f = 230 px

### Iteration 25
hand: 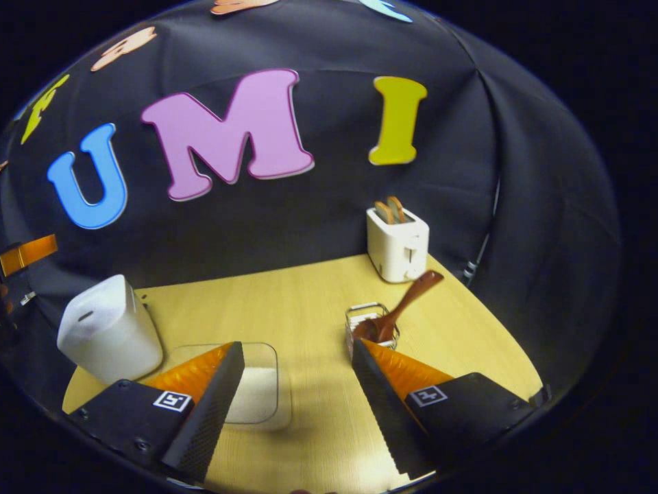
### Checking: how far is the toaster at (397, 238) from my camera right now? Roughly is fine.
20 inches

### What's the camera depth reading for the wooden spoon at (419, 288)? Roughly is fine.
12 inches

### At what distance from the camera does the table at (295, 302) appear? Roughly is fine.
22 inches


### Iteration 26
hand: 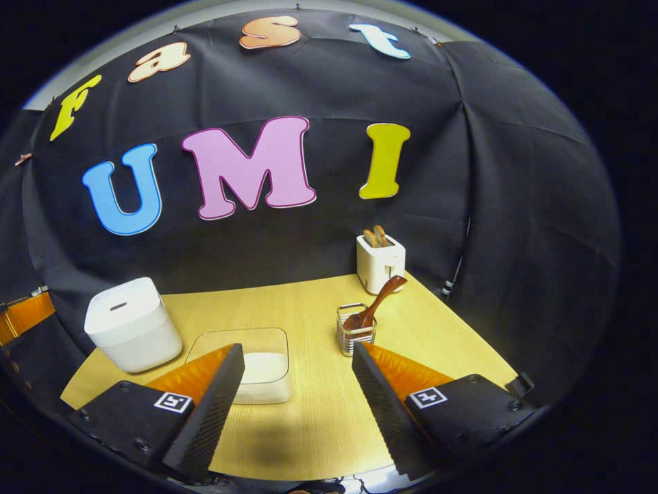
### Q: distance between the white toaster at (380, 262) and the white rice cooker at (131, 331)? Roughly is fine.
27 inches

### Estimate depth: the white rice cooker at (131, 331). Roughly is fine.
11 inches

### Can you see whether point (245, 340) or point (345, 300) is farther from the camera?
point (345, 300)

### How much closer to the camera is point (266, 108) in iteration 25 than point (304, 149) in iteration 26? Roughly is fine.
9 inches

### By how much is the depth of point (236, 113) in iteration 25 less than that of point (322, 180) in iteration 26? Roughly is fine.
12 inches

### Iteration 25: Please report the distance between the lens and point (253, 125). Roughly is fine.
15 inches

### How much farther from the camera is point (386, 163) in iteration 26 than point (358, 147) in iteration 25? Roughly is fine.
7 inches

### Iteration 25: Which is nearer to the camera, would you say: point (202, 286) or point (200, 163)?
point (200, 163)

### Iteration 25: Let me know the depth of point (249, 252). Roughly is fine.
25 inches

